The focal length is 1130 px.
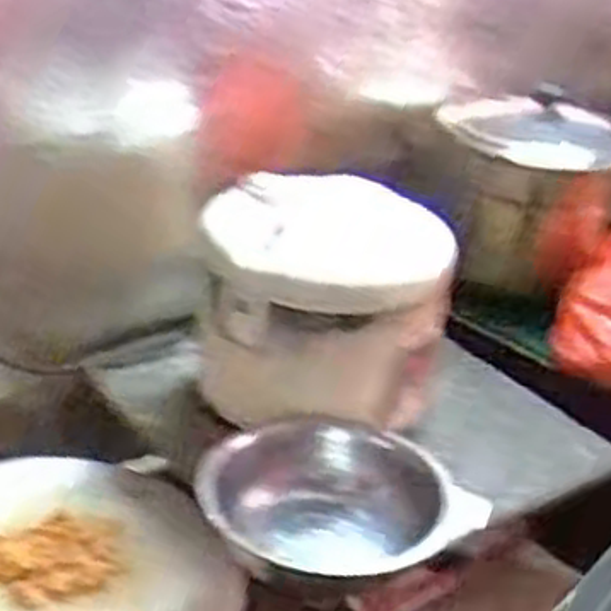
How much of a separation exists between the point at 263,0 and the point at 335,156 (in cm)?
26.4

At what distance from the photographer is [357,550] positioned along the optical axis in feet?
3.945

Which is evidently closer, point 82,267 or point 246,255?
point 246,255

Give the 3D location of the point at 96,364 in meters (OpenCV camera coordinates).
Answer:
(-0.273, 0.077, 1.458)

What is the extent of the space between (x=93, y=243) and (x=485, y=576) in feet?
2.391

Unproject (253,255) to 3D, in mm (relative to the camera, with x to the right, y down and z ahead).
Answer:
(-55, -53, 1197)

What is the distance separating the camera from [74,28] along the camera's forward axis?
52.68 inches

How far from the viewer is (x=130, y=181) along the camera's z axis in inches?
59.50

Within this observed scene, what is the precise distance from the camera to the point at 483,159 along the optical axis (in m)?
1.558

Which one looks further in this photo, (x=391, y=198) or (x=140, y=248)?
(x=140, y=248)

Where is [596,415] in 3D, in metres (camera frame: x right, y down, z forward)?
(0.362, 0.139, 1.426)

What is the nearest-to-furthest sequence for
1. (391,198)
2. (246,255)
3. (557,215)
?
1. (246,255)
2. (391,198)
3. (557,215)

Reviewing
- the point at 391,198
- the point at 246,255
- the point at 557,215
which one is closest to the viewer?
the point at 246,255

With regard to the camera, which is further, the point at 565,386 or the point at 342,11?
the point at 342,11

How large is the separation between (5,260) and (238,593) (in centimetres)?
65.7

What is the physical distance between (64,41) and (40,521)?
1.839 feet

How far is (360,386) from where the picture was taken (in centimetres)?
129.2

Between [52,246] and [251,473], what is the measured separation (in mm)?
613

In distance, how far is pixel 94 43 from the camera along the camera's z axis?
1365 mm

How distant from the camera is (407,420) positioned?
134.2 cm

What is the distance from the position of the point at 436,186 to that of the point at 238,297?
0.475 metres

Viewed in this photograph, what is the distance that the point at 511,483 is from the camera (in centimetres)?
136.0

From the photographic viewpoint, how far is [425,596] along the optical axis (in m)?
1.274
